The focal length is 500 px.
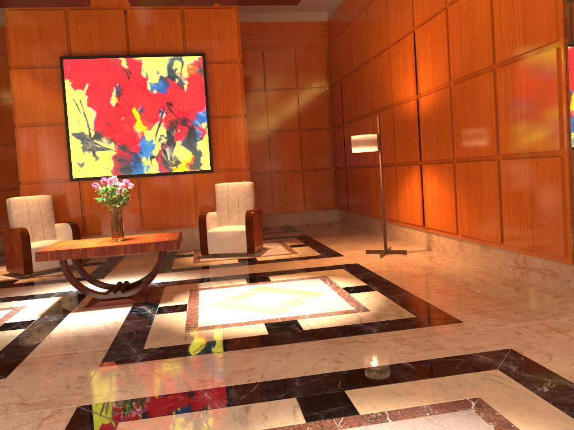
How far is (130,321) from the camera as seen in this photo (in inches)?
149

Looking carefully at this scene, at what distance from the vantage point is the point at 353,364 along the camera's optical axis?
2.69 meters

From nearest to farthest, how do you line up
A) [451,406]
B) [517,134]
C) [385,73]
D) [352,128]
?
[451,406], [517,134], [385,73], [352,128]

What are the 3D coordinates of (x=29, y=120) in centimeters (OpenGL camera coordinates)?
(-358, 105, -692)

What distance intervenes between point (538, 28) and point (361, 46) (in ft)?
14.0

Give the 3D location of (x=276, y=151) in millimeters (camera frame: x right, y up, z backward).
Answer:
(-203, 856, -9718)

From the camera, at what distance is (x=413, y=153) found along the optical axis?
6.19 m

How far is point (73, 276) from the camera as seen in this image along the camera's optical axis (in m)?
4.34

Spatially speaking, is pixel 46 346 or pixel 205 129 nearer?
pixel 46 346

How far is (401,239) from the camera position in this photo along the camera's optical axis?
693cm

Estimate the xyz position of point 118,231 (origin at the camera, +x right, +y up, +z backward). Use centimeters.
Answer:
(-154, -33, -454)

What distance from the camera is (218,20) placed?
24.0 ft

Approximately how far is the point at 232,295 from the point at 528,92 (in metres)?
2.98

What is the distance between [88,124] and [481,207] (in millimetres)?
5287

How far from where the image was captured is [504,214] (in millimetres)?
4406

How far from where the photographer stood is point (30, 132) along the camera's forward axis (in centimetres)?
693

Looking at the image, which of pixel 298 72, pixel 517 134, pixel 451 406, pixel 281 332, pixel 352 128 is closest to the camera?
pixel 451 406

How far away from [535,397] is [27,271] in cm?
561

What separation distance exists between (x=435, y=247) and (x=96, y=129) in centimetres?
484

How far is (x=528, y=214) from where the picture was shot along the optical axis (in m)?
4.07

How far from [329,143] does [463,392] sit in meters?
7.86

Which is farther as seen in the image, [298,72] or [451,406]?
[298,72]

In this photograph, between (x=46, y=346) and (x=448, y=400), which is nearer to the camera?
(x=448, y=400)
